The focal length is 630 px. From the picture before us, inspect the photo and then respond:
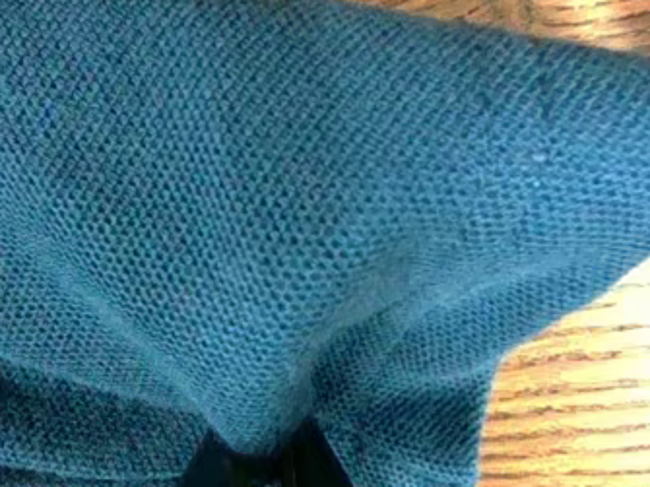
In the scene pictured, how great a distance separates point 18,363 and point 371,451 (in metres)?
0.053

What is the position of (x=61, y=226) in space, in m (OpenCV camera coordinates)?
(-0.031, -0.002, 0.071)

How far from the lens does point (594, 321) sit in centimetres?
9.1

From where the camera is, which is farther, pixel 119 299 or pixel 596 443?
pixel 596 443

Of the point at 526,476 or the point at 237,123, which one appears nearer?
the point at 237,123

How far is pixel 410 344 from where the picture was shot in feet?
0.284

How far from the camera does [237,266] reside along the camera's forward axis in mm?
69

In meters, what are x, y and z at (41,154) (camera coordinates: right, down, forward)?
(-0.032, -0.010, 0.068)

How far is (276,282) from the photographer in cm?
6.9

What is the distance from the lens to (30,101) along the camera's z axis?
0.067 m

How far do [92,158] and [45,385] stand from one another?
44mm

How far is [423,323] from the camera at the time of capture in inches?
3.34

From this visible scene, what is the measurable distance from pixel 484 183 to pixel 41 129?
0.159 ft

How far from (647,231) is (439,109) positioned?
0.028 m

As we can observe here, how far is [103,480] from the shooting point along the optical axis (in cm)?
9.9

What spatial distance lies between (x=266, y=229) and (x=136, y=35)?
2.5cm

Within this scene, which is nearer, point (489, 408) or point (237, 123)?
point (237, 123)

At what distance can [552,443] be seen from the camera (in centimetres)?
9.9

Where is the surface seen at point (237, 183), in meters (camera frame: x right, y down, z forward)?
(-0.009, -0.006, 0.067)

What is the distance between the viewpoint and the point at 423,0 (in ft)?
0.252
